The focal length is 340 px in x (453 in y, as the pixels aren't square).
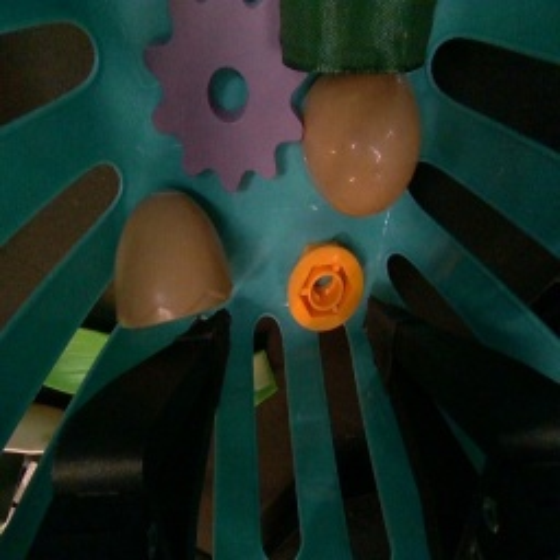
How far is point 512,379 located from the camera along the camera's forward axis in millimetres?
80

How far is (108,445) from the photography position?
7.1 cm

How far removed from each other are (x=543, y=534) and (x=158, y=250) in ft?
0.364

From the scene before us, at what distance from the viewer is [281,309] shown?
0.165m

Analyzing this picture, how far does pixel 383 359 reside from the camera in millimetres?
130

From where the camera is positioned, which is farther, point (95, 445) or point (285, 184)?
point (285, 184)

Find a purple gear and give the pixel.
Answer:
(224, 92)

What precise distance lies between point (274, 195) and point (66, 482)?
3.89 inches

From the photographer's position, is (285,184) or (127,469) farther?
(285,184)

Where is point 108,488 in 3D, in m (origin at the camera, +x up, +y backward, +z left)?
(-0.032, -0.070, 0.036)

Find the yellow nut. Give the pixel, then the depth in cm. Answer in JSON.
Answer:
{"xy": [324, 285], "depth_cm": 15.3}

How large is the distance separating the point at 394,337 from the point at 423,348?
19mm

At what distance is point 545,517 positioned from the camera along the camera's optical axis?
0.210 ft

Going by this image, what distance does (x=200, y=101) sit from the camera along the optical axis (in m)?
0.112

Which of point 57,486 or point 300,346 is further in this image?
point 300,346

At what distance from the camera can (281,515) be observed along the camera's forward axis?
0.826 feet

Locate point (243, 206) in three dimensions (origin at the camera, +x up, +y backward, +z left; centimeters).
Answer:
(2.2, -14.1, 1.6)

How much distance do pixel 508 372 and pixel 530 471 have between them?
0.71 inches

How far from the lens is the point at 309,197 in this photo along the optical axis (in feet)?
0.461
